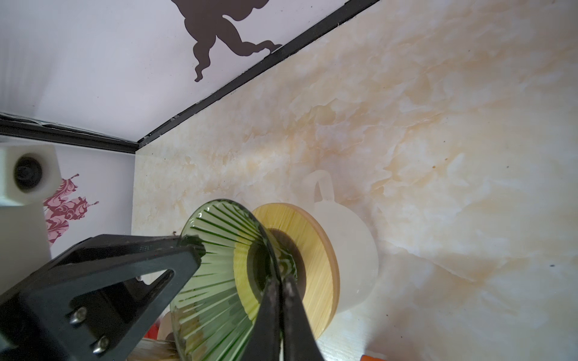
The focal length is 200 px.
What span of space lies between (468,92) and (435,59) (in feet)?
0.14

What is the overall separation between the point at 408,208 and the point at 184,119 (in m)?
0.50

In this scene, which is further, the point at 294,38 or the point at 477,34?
the point at 294,38

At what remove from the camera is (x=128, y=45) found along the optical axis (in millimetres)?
338

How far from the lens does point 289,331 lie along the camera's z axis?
2.48 inches

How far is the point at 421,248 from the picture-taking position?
7.21 inches

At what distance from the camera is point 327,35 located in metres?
0.26

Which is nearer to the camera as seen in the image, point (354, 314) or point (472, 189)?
point (472, 189)

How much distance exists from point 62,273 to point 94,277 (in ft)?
0.06

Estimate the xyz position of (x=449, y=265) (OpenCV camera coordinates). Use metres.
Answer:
(0.143, 0.075, 0.171)

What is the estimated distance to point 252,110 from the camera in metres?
0.34

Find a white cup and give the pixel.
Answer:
(353, 249)

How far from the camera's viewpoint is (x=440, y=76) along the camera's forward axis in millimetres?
186

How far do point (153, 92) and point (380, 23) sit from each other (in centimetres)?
46.3

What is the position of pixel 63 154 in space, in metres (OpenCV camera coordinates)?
(-0.630, -0.044, 0.587)

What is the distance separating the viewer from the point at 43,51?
1.115ft

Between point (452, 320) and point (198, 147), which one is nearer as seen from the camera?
point (452, 320)

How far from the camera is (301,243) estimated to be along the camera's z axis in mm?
145
